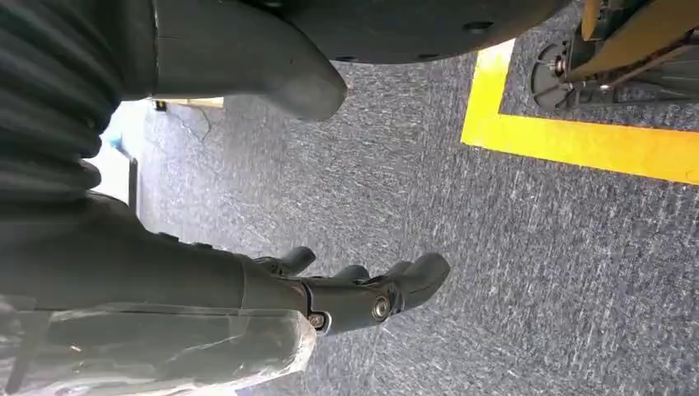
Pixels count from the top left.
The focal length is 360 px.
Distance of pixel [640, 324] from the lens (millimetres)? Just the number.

432

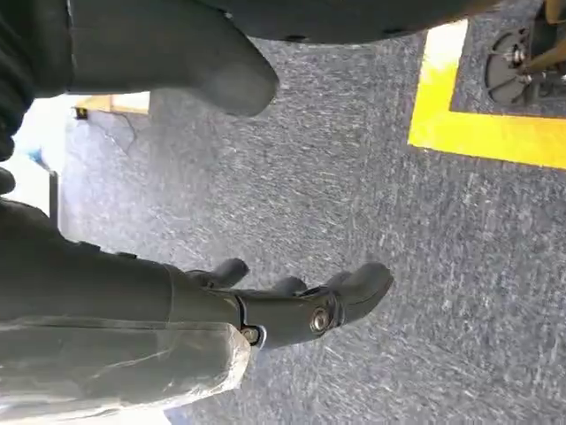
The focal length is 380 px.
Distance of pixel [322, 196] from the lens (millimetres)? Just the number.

734

